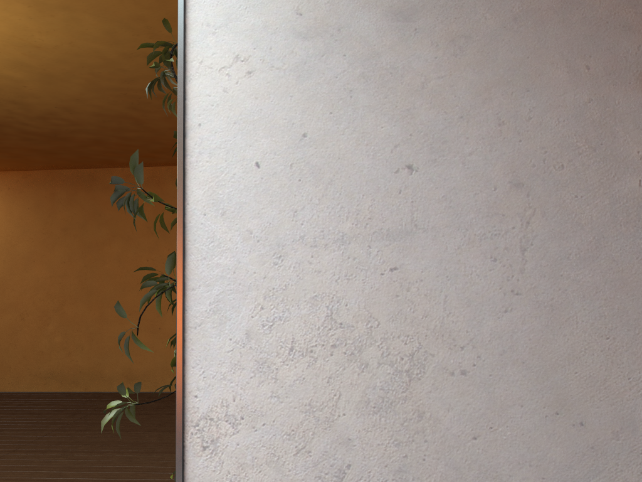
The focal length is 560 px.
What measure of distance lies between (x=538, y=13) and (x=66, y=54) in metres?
3.35

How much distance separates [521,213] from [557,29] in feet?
1.73

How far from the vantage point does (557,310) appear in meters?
1.49

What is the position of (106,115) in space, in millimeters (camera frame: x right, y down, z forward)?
(-2016, -1180, 5220)

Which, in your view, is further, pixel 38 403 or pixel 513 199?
pixel 38 403

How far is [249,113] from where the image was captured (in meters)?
1.60

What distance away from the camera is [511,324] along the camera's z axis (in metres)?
1.50

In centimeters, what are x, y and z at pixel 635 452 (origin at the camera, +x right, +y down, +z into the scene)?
(82, 55, 145)

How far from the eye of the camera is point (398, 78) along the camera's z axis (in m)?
1.57

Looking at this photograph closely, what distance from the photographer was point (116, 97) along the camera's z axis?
4.73 metres

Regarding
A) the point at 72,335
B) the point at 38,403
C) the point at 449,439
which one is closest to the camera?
the point at 449,439

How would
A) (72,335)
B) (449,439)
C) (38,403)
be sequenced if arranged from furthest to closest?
(72,335) > (38,403) > (449,439)

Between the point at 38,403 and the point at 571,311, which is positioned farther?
the point at 38,403

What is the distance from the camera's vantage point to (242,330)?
155cm

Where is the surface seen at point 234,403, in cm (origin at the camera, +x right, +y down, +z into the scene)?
(-24, 45, 154)

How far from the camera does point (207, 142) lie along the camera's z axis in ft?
5.25

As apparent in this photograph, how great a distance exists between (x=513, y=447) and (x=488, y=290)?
1.38 feet

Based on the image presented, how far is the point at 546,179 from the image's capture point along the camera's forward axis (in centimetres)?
152

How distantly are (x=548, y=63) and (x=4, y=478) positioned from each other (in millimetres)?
4474

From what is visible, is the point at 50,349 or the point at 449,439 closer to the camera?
the point at 449,439

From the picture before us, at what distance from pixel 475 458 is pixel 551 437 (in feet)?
0.68

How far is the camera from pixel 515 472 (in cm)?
147

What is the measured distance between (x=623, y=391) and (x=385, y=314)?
65 cm
